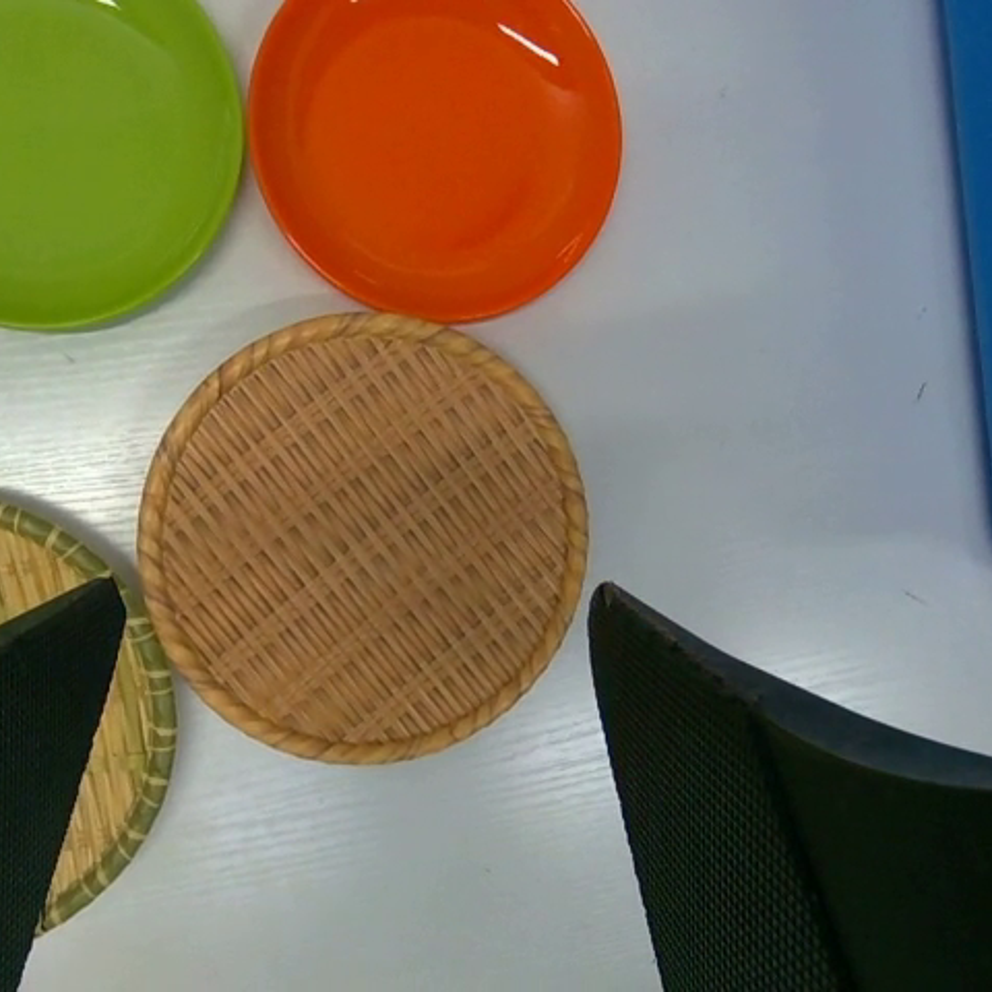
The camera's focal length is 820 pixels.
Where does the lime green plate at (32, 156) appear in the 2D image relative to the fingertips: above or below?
above
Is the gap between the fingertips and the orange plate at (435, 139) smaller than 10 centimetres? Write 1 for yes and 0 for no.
0
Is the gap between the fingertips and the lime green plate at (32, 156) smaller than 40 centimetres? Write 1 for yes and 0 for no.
1
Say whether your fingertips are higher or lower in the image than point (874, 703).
higher
